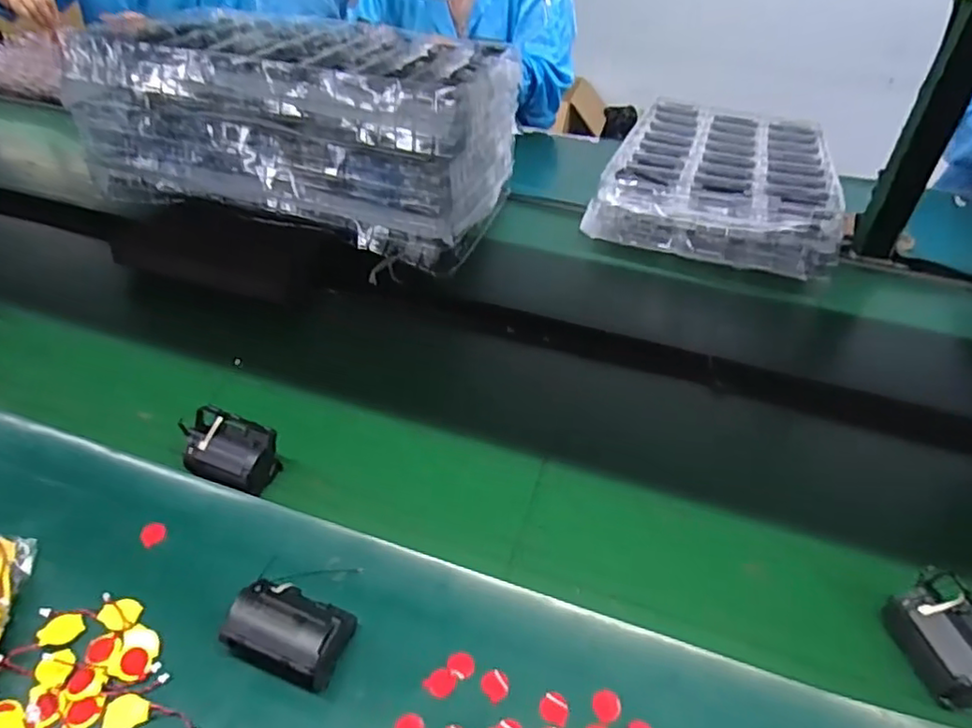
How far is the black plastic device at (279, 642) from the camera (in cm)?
38.2
